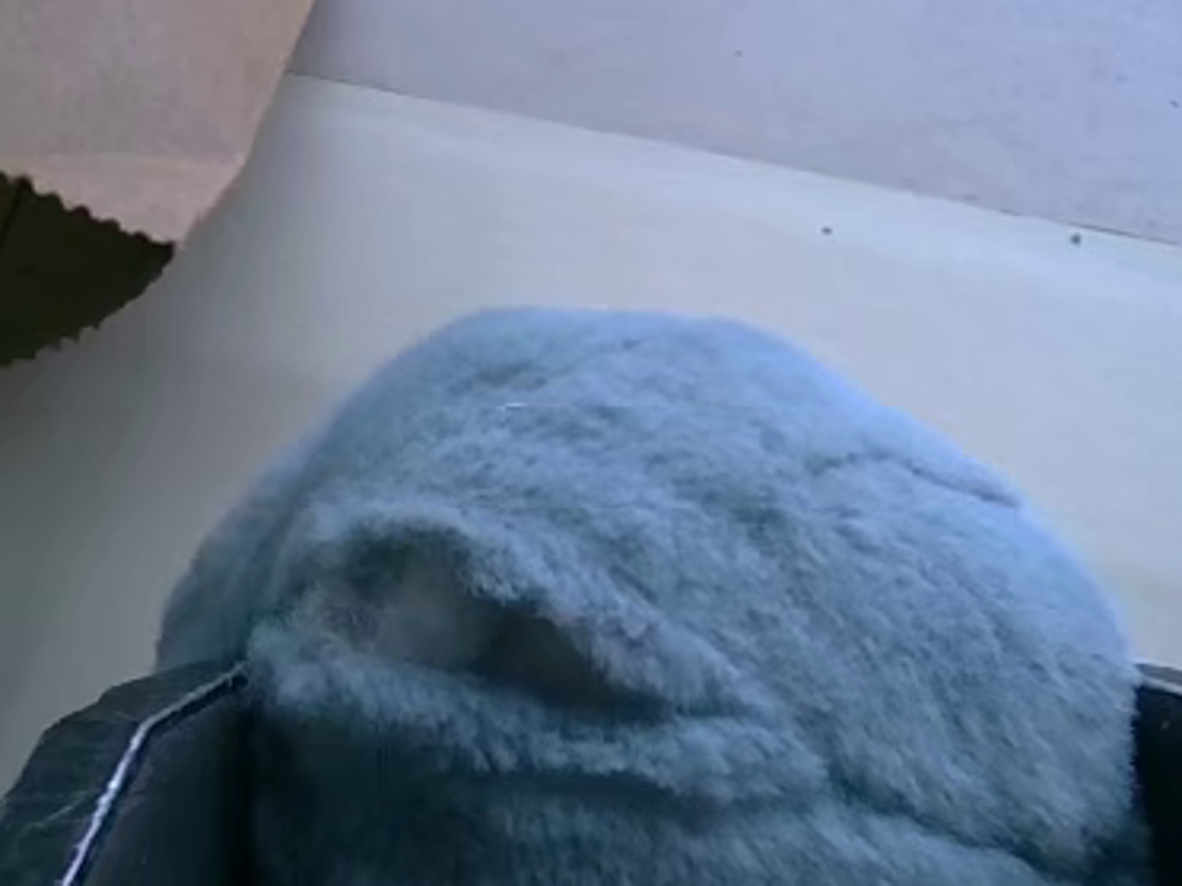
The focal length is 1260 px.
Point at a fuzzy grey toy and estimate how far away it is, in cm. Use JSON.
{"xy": [672, 754], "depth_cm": 7.5}
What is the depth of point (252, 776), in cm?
8.5
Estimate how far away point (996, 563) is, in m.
0.085
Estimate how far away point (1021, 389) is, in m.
0.150
